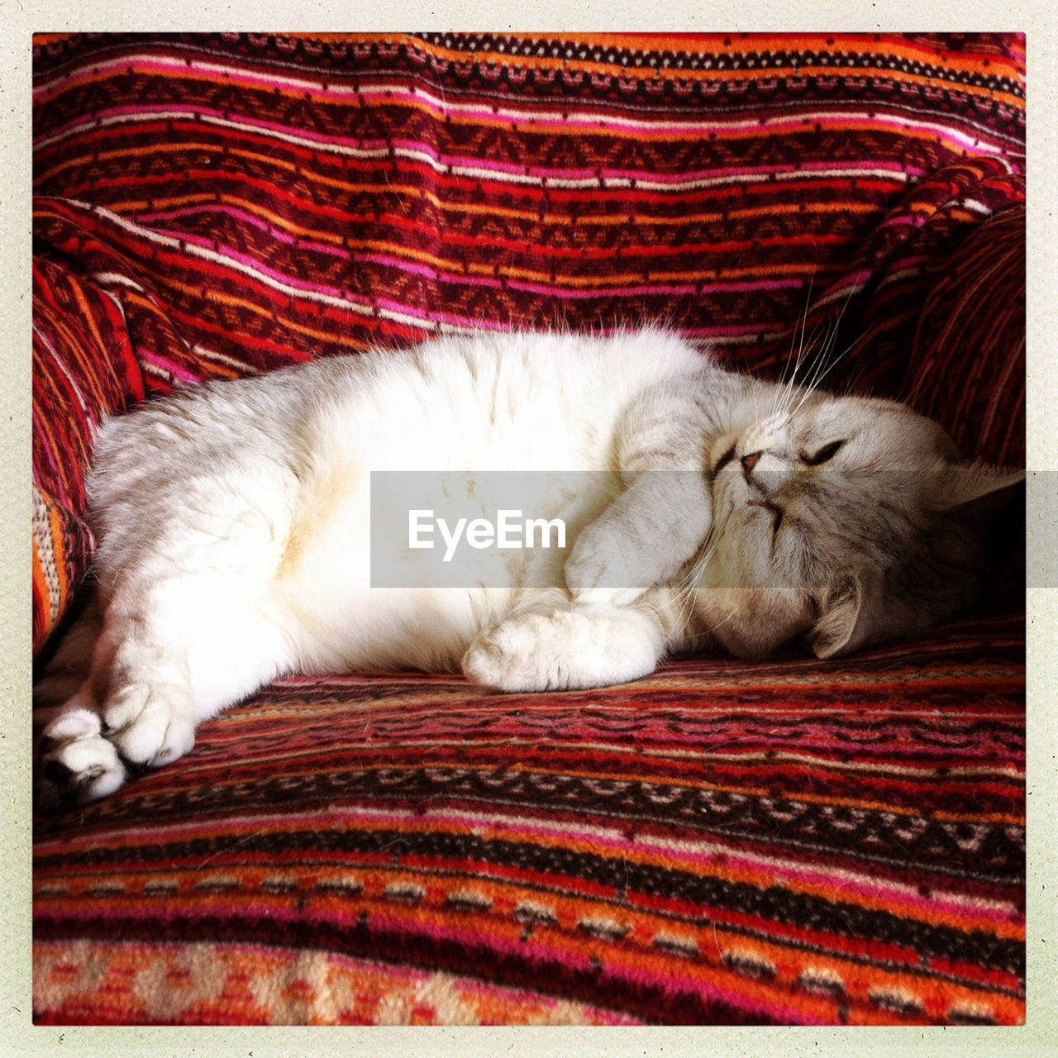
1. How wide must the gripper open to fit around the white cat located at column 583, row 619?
17.6 cm
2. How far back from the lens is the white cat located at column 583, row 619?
60.0 cm
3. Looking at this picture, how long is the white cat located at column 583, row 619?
46.0 cm
